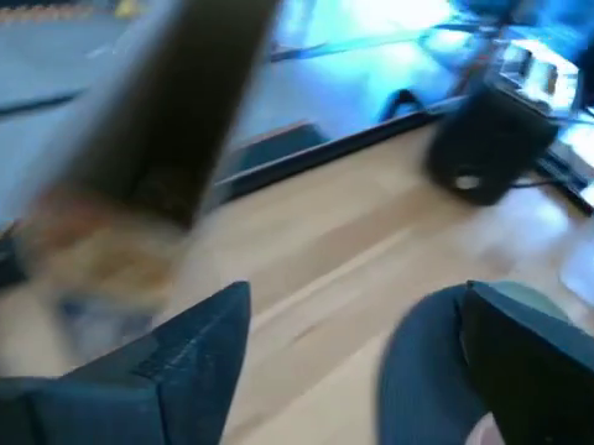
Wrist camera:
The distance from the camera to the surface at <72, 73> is 71.1 in.
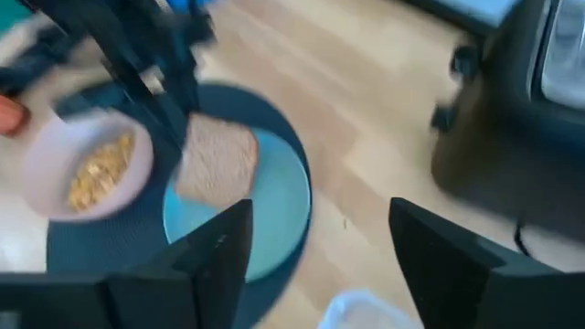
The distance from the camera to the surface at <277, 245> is 13.4 in.
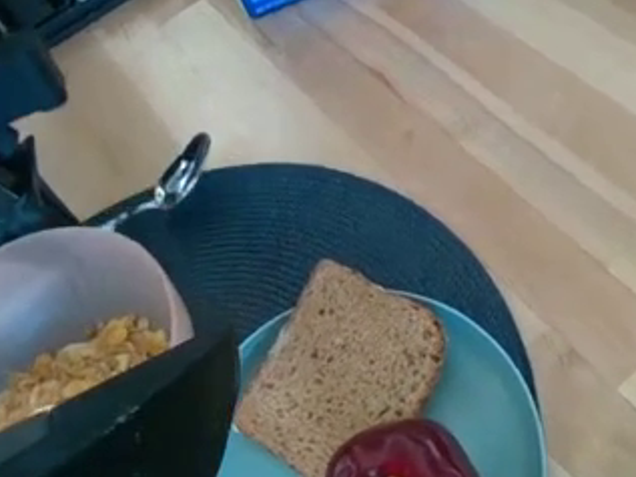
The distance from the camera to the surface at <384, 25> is 20.1 in.
